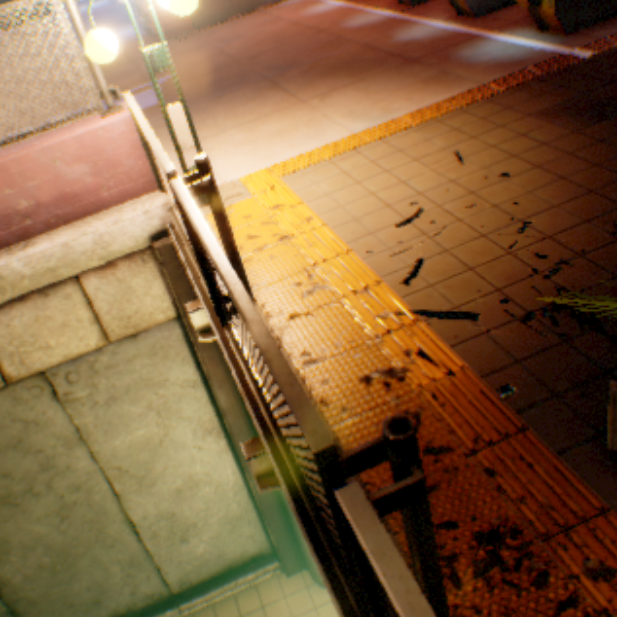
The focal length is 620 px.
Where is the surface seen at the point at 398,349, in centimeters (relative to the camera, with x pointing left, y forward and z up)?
(-51, 382, -23)

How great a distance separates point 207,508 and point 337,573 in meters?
6.15

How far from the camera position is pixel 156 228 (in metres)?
6.19

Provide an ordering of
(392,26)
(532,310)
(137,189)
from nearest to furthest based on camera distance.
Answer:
1. (532,310)
2. (137,189)
3. (392,26)

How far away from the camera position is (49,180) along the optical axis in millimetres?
5884

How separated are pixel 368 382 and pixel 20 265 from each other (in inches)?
156

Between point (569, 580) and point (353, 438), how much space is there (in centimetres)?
112

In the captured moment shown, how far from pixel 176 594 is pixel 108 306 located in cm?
519

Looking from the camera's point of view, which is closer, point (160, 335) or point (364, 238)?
point (364, 238)

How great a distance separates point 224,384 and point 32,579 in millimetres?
3974

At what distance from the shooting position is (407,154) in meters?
5.88

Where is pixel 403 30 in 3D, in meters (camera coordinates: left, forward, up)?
(-1.38, 9.23, 4.18)

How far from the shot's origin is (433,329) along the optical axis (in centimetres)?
391

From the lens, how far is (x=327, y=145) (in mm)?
6428

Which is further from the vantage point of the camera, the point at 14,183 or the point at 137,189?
the point at 137,189

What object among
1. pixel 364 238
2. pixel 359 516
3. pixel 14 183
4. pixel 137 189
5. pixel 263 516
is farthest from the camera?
pixel 263 516

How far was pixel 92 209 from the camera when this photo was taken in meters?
6.20

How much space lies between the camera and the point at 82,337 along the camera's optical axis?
6699 millimetres

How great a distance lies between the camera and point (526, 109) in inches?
239

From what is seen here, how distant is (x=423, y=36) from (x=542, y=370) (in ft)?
22.1

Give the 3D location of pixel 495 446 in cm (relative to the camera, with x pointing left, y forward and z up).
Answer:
(-86, 315, -64)

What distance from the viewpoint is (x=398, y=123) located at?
6.48 meters
